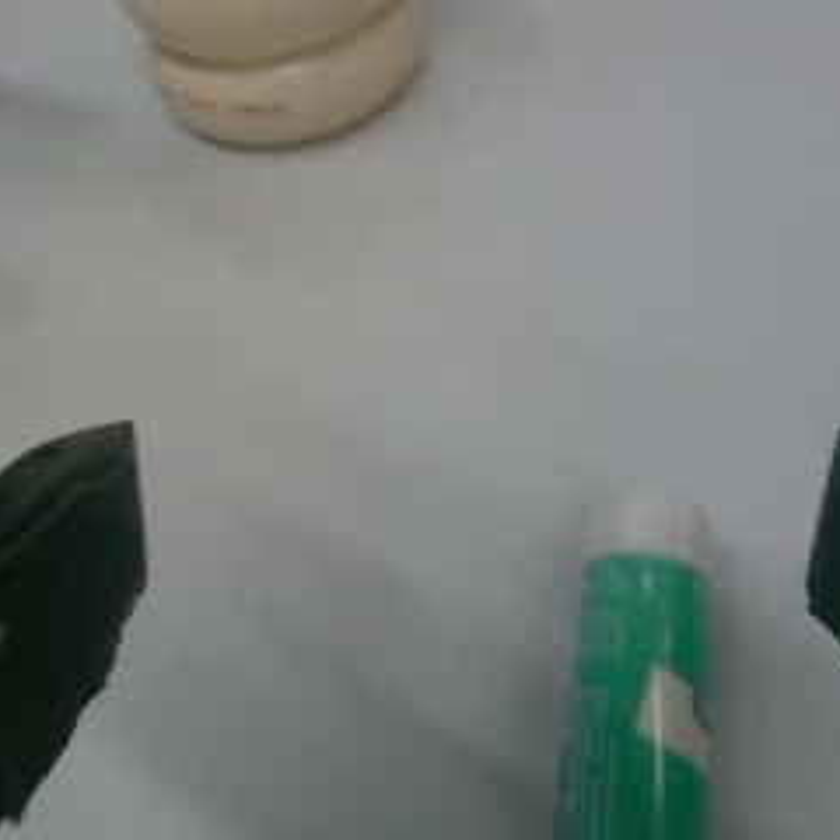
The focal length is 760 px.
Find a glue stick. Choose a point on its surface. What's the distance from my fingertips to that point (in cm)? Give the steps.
Where the fingertips would meet: pixel (458, 464), depth: about 11.2 cm
Glue stick: pixel (638, 684), depth: about 13.2 cm
Ahead = object depth - fingertip depth = 13.2 - 11.2 = 2.0 cm
Right of the fingertips: about 3.3 cm
Down from the fingertips: about 4.0 cm
Distance = sqrt(ahead^2 + right^2 + down^2) = sqrt(2.0^2 + 3.3^2 + 4.0^2) = 5.6 cm
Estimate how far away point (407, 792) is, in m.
0.149
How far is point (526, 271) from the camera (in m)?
0.224
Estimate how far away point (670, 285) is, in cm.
21.4
